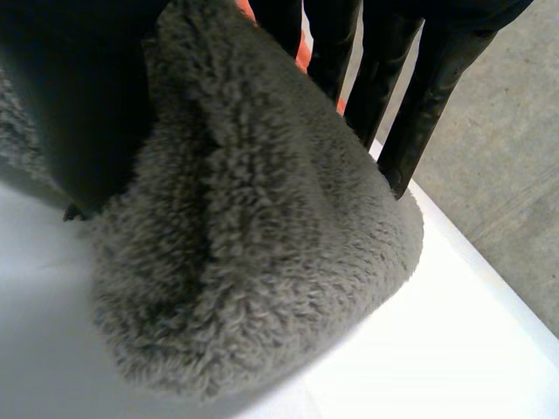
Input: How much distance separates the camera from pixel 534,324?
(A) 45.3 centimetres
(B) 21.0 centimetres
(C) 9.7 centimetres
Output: (A)
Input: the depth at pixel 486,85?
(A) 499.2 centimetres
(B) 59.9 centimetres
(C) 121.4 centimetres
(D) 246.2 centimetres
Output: (B)
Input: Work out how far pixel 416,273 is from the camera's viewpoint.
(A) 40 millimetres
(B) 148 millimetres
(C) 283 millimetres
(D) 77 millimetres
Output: (C)
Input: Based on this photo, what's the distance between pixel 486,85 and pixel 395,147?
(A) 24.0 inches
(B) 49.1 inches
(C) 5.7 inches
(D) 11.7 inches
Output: (A)
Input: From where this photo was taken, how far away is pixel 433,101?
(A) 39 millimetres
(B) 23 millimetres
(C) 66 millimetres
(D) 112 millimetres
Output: (D)
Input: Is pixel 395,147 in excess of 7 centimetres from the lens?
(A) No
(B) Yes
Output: (B)
